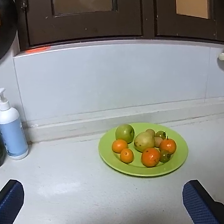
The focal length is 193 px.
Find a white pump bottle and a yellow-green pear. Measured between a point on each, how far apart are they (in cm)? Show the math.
White pump bottle: pixel (11, 129), depth: about 42.6 cm
Yellow-green pear: pixel (144, 141), depth: about 44.3 cm
Gap across the image: about 31.9 cm
Depth gap = 44.3 - 42.6 = 1.7 cm
Distance = sqrt(gap across the image^2 + depth gap^2) = sqrt(31.9^2 + 1.7^2) = 31.9 cm
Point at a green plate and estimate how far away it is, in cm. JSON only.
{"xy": [179, 155], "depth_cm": 42.8}
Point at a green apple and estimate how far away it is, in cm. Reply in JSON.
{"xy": [124, 133], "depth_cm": 48.2}
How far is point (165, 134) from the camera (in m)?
0.493
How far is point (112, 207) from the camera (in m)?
0.332
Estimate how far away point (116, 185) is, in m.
0.382
